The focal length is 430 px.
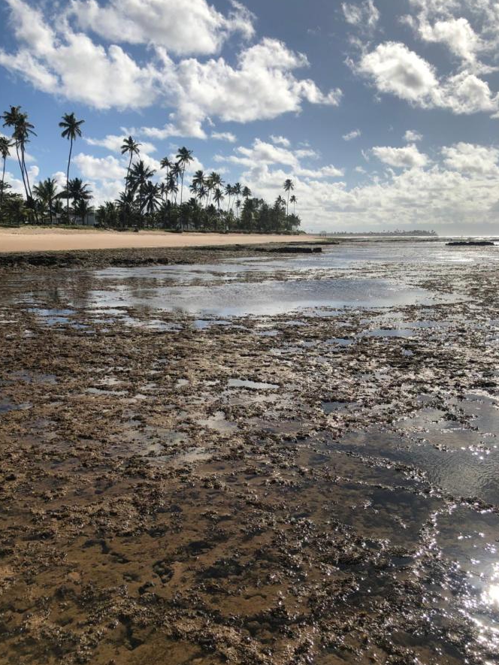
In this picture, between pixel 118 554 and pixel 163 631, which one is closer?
pixel 163 631

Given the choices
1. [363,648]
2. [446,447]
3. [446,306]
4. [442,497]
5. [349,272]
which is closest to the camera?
[363,648]

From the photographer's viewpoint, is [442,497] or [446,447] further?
[446,447]

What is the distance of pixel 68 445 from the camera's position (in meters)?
4.97

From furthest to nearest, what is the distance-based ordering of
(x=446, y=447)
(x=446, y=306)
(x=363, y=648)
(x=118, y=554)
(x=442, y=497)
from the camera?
(x=446, y=306)
(x=446, y=447)
(x=442, y=497)
(x=118, y=554)
(x=363, y=648)

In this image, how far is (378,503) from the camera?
3.94 meters

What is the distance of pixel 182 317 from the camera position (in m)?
12.9

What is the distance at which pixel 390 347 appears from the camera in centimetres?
969

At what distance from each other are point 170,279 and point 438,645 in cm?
2188

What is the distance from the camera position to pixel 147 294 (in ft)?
57.5

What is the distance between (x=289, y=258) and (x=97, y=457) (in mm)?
39457

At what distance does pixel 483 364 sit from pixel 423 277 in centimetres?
1944

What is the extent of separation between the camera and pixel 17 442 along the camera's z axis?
5.00 metres

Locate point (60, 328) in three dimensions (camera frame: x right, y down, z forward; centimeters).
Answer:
(-492, -10, 1108)

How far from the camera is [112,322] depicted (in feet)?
39.3

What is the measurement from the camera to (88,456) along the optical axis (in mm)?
4705

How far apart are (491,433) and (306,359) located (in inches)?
153

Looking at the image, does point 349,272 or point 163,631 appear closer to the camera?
point 163,631

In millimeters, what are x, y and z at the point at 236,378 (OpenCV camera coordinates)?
(-230, 802, 7459)

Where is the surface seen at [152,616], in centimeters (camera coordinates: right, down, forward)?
(-62, 183, 274)

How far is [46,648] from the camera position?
98.7 inches

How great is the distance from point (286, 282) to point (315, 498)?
762 inches

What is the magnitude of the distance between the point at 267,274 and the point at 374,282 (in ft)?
21.8
